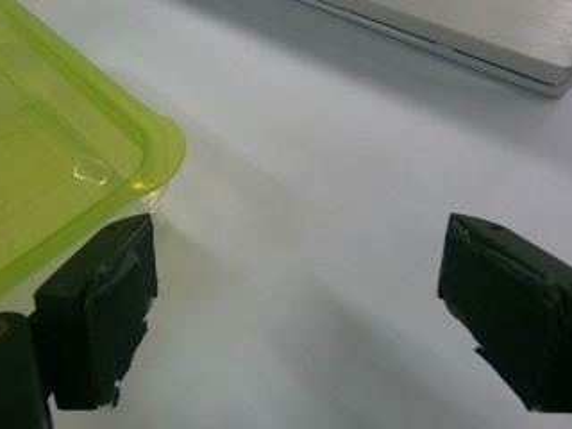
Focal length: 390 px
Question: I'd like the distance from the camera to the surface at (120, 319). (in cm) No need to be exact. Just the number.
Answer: 7

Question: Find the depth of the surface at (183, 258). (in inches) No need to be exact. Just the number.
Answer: 6

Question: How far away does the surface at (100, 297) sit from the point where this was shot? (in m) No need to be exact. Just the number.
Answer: 0.07

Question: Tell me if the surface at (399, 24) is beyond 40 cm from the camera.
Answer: no

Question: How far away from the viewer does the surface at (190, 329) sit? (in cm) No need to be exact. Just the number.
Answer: 14

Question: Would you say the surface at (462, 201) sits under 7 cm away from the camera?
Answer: no

